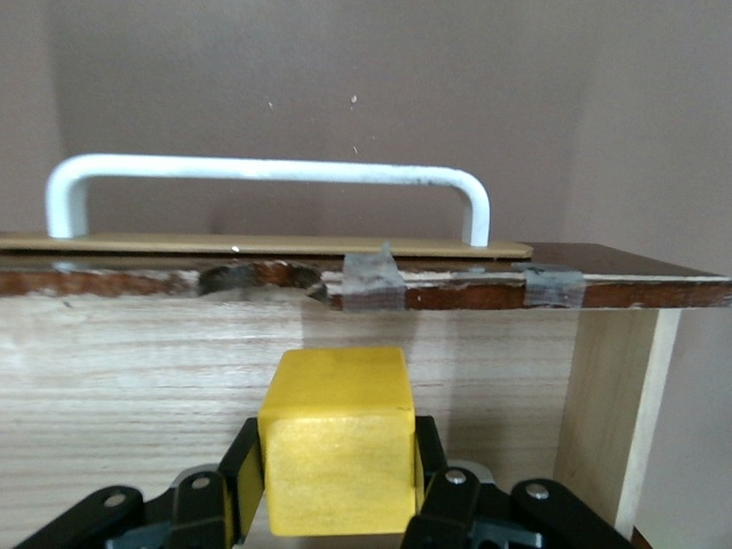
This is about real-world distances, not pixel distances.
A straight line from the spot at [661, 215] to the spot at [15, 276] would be 40 centimetres long.
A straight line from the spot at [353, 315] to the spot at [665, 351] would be 13 centimetres long.
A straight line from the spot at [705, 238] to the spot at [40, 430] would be 46 centimetres long.
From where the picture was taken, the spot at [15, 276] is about 13 centimetres away.
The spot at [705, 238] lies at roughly 35 centimetres from the camera.
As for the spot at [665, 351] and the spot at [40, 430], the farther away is the spot at [40, 430].
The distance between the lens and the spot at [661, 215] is 34 centimetres.
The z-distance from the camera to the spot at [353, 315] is 21 centimetres.
